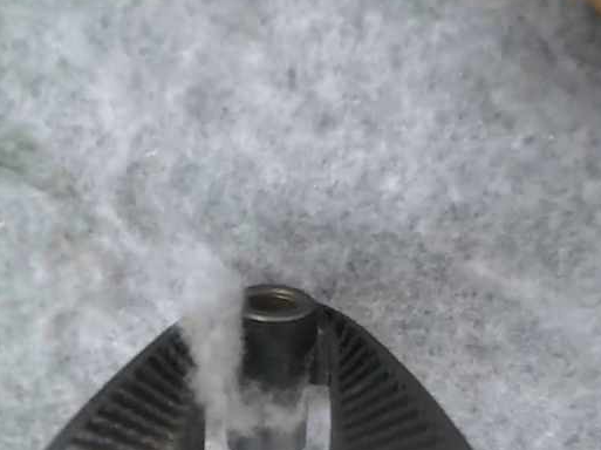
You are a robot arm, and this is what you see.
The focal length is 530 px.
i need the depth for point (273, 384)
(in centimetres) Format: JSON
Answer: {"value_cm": 10.8}
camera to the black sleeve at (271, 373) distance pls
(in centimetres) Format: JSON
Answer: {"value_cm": 10.8}
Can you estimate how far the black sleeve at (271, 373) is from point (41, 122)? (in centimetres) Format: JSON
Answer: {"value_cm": 7.0}
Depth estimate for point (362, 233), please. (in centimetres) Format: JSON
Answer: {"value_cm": 11.8}
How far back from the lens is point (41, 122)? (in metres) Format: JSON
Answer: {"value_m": 0.111}
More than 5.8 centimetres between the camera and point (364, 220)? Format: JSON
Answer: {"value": true}
